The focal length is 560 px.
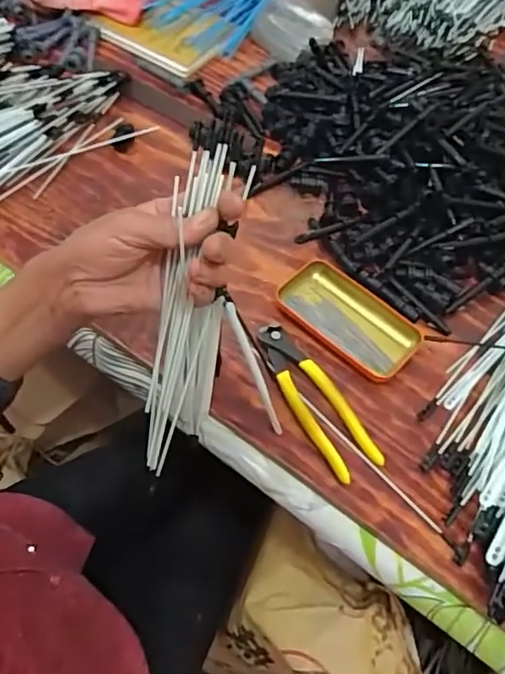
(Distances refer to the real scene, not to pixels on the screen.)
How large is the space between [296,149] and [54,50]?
0.413 meters

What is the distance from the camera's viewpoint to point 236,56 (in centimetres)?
86.6

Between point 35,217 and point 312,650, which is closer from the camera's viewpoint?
point 312,650

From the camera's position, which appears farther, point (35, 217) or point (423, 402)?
point (35, 217)

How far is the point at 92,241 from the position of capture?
1.227 feet

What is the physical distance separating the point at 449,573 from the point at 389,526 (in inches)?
2.25

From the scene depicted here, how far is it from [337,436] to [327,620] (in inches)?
7.79

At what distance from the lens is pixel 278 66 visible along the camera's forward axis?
0.823 m

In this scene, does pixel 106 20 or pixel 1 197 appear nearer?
pixel 1 197

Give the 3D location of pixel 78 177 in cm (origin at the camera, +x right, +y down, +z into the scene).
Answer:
(-21.5, -19.7, 69.3)

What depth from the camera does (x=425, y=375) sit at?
1.827 ft

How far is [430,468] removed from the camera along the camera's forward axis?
1.637 feet

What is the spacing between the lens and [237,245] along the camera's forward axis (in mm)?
644

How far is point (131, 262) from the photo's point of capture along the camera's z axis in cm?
37.9

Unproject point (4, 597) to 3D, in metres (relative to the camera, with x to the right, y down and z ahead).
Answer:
(-0.133, 0.139, 0.299)

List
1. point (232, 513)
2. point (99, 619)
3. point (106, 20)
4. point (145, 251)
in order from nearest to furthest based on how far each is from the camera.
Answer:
point (145, 251) → point (99, 619) → point (232, 513) → point (106, 20)

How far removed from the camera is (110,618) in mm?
552

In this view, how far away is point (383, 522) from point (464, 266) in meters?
0.312

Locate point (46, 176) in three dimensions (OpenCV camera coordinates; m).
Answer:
(-0.252, -0.197, 0.687)

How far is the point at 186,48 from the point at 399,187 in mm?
408

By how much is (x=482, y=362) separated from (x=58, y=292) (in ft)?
1.298

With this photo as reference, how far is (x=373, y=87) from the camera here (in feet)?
2.462

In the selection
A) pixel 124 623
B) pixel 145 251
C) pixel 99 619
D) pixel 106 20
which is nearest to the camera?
pixel 145 251
